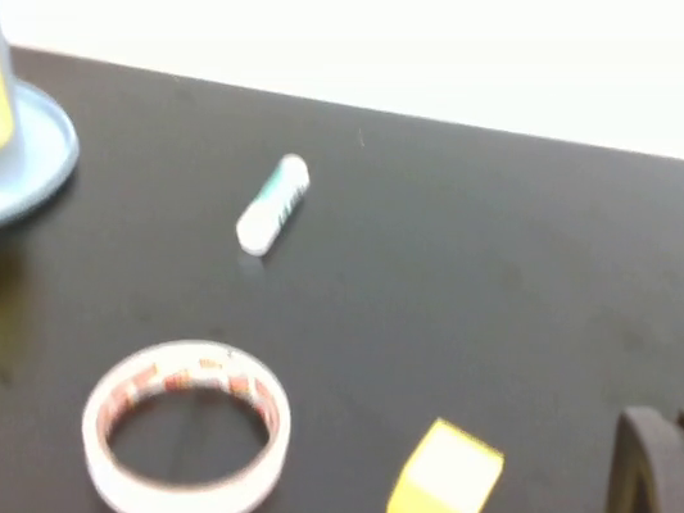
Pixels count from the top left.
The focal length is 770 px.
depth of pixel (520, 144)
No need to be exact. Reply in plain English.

Relative to the camera, pixel (520, 144) sits at a depth of 652 mm.

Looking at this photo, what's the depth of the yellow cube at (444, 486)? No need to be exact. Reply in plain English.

Seen from the camera, the yellow cube at (444, 486) lies at a depth of 339 mm.

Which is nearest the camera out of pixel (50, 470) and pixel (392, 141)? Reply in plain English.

In this photo, of pixel (50, 470) and pixel (392, 141), the one closer to the camera is pixel (50, 470).

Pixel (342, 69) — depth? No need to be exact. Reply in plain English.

The z-distance from the camera to pixel (342, 69) is 651 mm.

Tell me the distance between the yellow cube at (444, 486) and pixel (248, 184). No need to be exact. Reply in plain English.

The yellow cube at (444, 486) and pixel (248, 184) are 285 mm apart.

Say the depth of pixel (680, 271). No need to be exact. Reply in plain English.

The distance from the camera to pixel (680, 271) comes out to 553 mm.

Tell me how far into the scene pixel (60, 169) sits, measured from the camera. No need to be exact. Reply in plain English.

Seen from the camera, pixel (60, 169) lies at a depth of 525 mm.

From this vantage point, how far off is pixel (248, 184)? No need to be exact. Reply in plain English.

Along the camera's viewing axis, pixel (248, 184) is 552 mm out.

